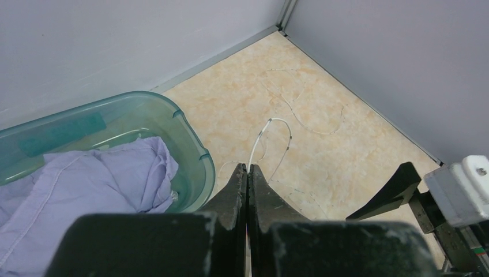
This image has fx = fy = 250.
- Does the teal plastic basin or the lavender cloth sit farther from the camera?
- The teal plastic basin
